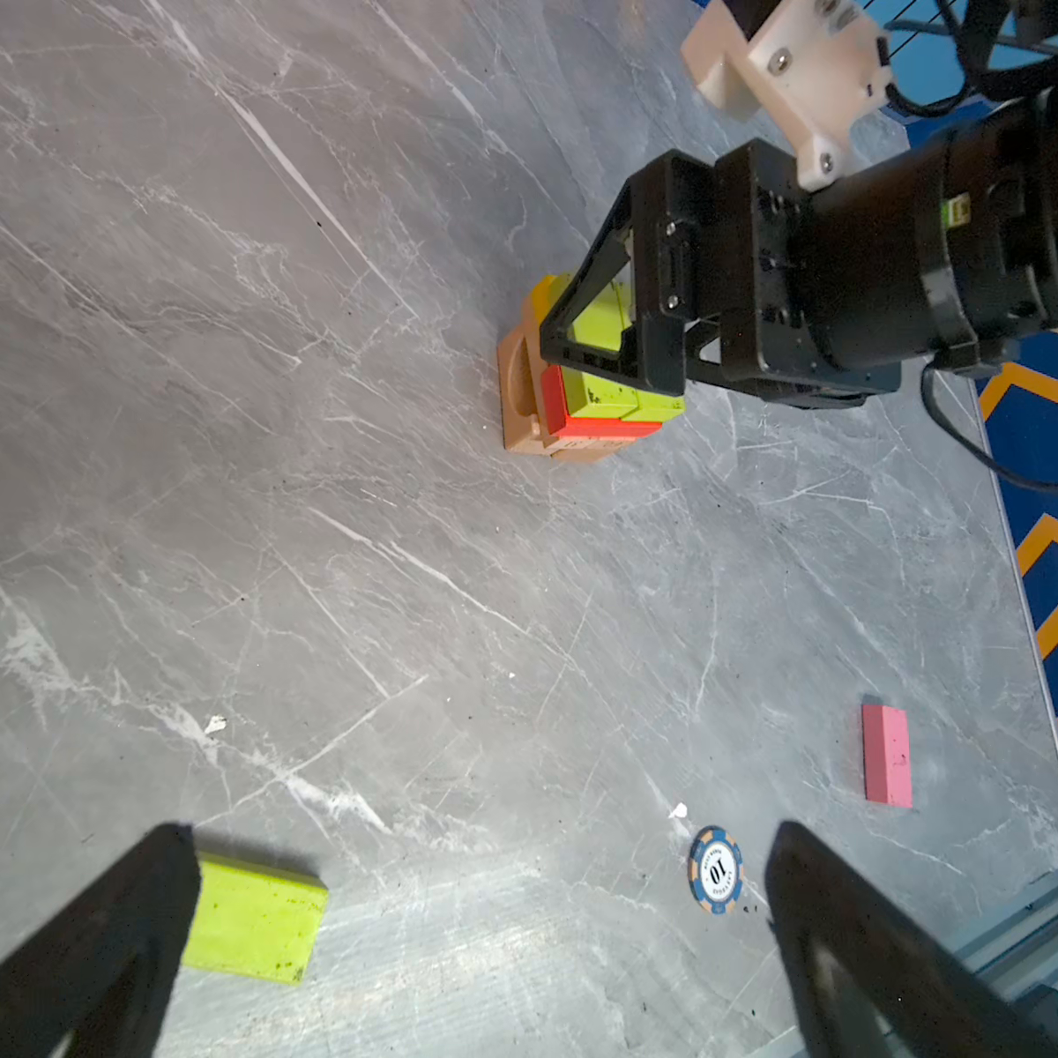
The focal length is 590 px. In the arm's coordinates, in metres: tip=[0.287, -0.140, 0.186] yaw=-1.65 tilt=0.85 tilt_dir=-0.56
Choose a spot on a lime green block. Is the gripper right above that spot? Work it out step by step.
Lime green block: pixel (259, 905)
Spot straight below the gripper: (278, 758)
Gap right in the image ≈ -0.005 m
Gap up in the image ≈ -0.047 m
Image right, in the arm's axes = (cos(yaw), sin(yaw)) = (cos(-1.65), sin(-1.65)) = (-0.079, -0.997)
Image up, in the arm's axes = (-sin(yaw), cos(yaw)) = (0.997, -0.079)
Move = gap right · image right + gap up · image up = -0.005 · (-0.079, -0.997) + (-0.047) · (0.997, -0.079) = (-0.046, 0.009) m
Goal = tip + move = (0.287, -0.140) + (-0.046, 0.009) = (0.241, -0.131) m
Length of the move = √((-0.046)² + 0.009²) = 0.047 m
Lined up (within 0.02 m)? 0.047 ≥ 0.02, so no
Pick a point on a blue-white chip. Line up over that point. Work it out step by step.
Blue-white chip: pixel (718, 865)
Spot straight below the gripper: (278, 758)
Gap right in the image ≈ 0.242 m
Gap up in the image ≈ -0.066 m
Image right, in the arm's axes = (cos(yaw), sin(yaw)) = (cos(-1.65), sin(-1.65)) = (-0.079, -0.997)
Image up, in the arm's axes = (-sin(yaw), cos(yaw)) = (0.997, -0.079)
Move = gap right · image right + gap up · image up = 0.242 · (-0.079, -0.997) + (-0.066) · (0.997, -0.079) = (-0.085, -0.236) m
Goal = tip + move = (0.287, -0.140) + (-0.085, -0.236) = (0.202, -0.376) m
Length of the move = √((-0.085)² + (-0.236)²) = 0.251 m
Lined up before moving (within 0.02 m)? 0.251 ≥ 0.02, so no
